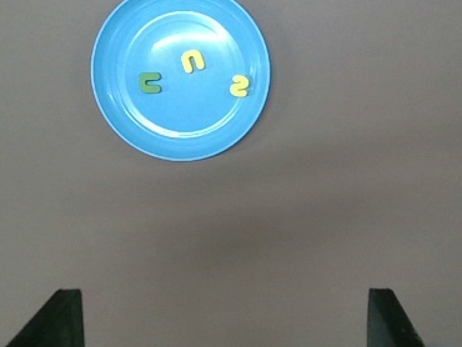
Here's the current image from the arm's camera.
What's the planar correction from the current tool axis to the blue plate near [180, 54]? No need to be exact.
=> left by 8 centimeters, then up by 10 centimeters
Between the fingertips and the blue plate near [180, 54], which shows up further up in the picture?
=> the blue plate near [180, 54]
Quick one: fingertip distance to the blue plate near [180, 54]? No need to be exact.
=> 41 centimeters
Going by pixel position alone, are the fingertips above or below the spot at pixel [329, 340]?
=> above
